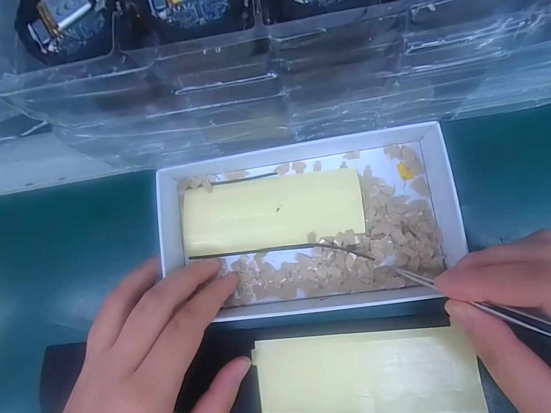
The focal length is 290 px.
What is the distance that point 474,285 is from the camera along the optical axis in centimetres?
12.5

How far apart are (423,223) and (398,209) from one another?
1.7 centimetres

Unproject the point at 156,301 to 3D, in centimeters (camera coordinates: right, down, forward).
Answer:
(-6.4, 5.1, 15.6)

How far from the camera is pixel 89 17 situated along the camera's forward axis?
13.0cm

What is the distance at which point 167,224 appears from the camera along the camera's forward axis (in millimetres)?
186

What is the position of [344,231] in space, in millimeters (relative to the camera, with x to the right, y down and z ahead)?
(44, 16, 185)

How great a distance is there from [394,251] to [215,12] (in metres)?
0.163

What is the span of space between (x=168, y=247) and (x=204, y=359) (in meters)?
0.071

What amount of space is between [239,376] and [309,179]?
13.1 centimetres

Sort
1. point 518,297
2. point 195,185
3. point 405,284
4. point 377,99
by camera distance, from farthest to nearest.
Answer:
point 195,185 > point 405,284 > point 377,99 > point 518,297

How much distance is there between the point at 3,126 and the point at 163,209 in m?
0.133

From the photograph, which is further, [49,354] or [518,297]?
[49,354]

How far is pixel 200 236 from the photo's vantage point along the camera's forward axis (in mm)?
195

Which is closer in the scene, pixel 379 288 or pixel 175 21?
pixel 175 21

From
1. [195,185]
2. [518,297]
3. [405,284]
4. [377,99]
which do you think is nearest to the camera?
[518,297]

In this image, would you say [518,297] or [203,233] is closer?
[518,297]

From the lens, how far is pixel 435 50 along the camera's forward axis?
132mm

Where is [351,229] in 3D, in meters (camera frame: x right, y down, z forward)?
(0.049, 0.015, 0.184)

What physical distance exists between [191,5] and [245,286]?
157mm

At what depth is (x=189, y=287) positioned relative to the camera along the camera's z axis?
0.170m

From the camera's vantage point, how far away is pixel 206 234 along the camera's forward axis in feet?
0.639

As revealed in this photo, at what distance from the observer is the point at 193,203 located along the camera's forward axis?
199 mm

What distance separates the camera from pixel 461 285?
5.05 inches
